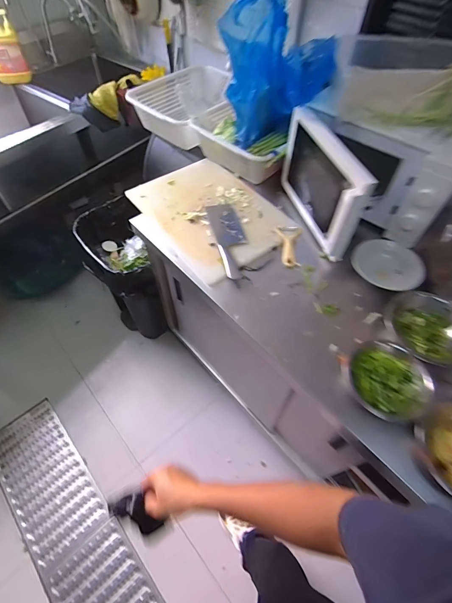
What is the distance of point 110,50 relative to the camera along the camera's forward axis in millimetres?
1902

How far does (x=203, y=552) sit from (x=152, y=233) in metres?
1.12

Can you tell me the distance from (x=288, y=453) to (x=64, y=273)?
1.44m

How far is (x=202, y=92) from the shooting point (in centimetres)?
145.2

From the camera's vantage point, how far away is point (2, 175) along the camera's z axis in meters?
1.31

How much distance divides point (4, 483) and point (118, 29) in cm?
224.7

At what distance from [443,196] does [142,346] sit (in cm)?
135.6

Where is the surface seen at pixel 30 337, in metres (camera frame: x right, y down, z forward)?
(-1.006, 0.184, 1.618)

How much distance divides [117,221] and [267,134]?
773 mm

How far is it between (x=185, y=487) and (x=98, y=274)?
99.9 centimetres

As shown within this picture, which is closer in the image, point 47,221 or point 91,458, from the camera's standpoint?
point 91,458

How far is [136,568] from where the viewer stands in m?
1.10

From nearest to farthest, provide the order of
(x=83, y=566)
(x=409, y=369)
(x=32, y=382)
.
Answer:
(x=409, y=369) < (x=83, y=566) < (x=32, y=382)

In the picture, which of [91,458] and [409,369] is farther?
[91,458]

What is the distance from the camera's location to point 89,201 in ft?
7.25

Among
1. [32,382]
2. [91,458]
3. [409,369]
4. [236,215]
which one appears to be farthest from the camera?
[32,382]

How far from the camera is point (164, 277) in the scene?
1110mm

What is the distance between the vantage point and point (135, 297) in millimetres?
1296

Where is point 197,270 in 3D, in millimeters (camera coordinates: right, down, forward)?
(-78, -84, 853)

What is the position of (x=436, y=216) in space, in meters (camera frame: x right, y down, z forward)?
(0.510, -0.205, 0.762)

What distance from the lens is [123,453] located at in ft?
4.33

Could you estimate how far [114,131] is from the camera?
61.06 inches

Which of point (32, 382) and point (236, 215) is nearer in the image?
point (236, 215)
